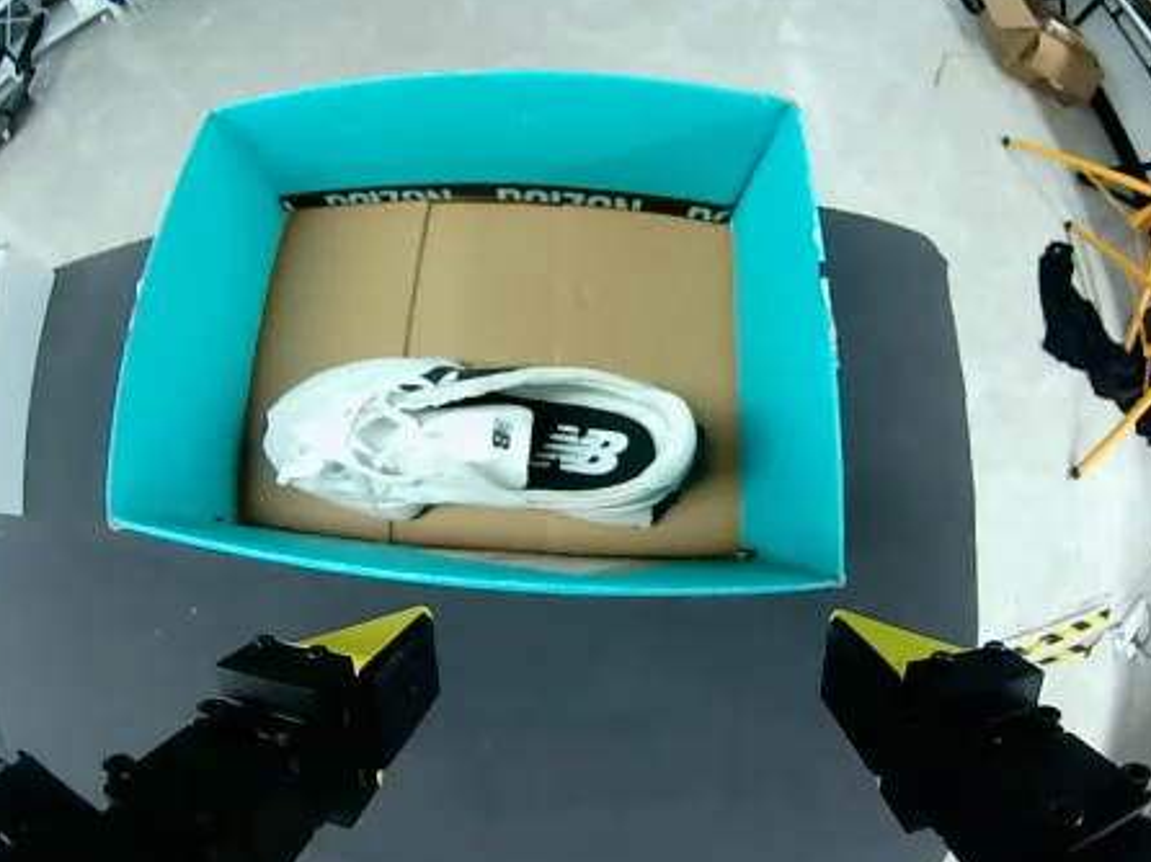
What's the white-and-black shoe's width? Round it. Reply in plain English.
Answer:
The white-and-black shoe has a width of 8 centimetres.
